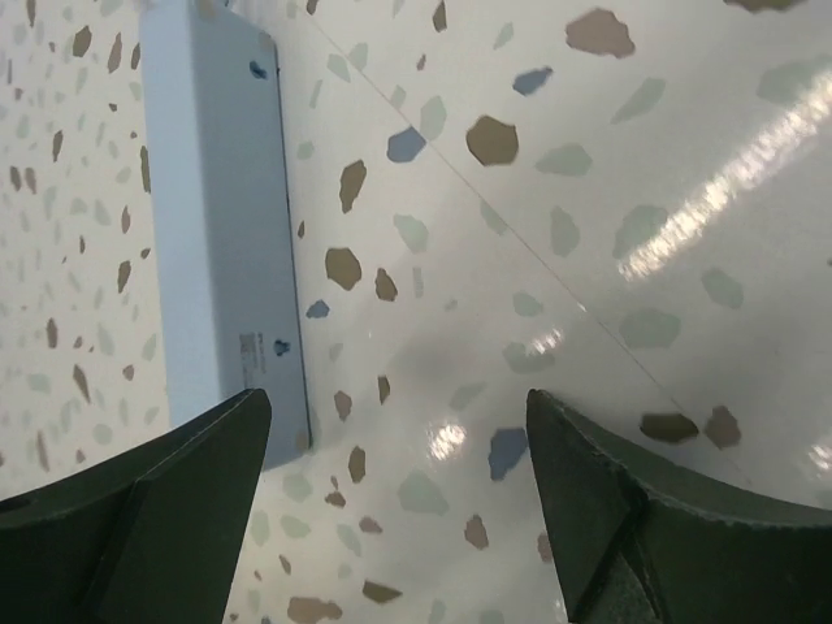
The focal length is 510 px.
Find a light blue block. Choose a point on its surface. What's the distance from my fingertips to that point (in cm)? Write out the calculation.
Where the fingertips would meet: at (396, 400), depth ~ 14.8 cm
Light blue block: at (209, 65), depth ~ 17.5 cm
Ahead = object depth - fingertip depth = 17.5 - 14.8 = 2.7 cm
Right of the fingertips ~ -6.7 cm
Down from the fingertips ~ -11.2 cm
Straight-line distance = sqrt(ahead**2 + right**2 + down**2) = sqrt(2.7**2 + (-6.7)**2 + (-11.2)**2) = 13.3 cm
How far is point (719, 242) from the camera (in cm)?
12.6
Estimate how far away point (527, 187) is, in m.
0.152
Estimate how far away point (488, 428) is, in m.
0.161
